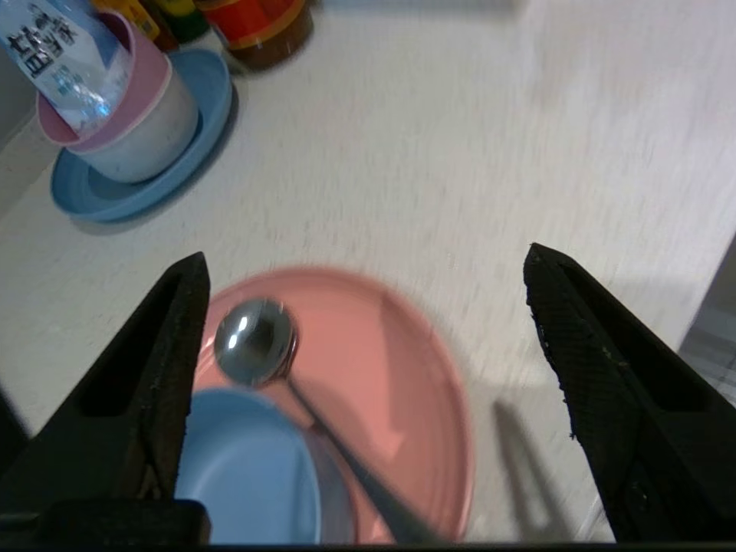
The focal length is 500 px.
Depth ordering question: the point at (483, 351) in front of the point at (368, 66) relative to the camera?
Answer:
Yes
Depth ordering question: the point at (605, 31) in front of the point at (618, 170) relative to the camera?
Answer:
No
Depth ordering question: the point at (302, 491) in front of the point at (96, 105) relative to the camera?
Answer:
Yes
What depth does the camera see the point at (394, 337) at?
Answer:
10.2 in
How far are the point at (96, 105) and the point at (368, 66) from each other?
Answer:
8.9 in
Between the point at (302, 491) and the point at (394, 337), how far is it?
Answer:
3.4 in
